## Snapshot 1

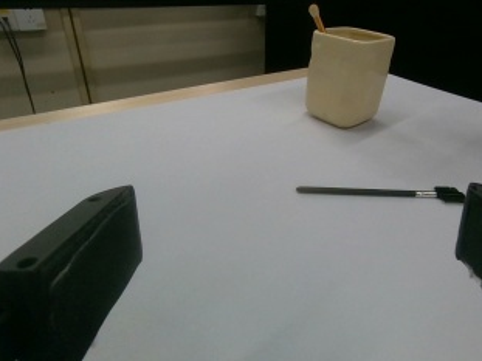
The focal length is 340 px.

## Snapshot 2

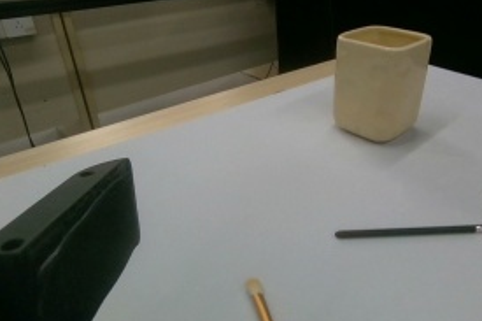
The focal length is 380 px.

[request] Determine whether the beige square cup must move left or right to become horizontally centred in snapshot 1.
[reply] left
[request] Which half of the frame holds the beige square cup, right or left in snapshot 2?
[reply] right
